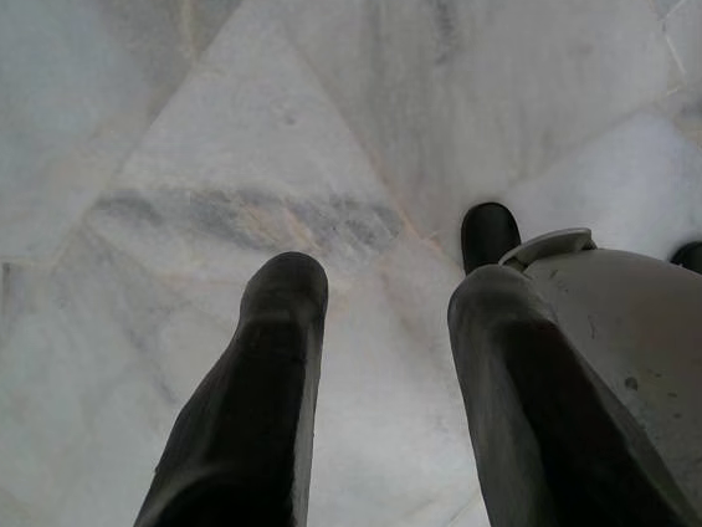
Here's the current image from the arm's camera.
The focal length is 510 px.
How far away from the viewer does the spot at <250, 229> sit?
Answer:
64.0 cm
i need the depth for the spot at <206, 67>
Answer:
61.8 cm
How far is the spot at <409, 490> to the spot at <20, 30>?
Answer:
76.9 cm
Estimate how far from the lens the spot at <57, 8> is.
Answer:
62.0 cm
Tell me the distance from the viewpoint to the spot at <409, 490>.
Answer:
67.0 cm
Is the spot at <615, 13> out past 140 cm from the camera?
Answer:
no
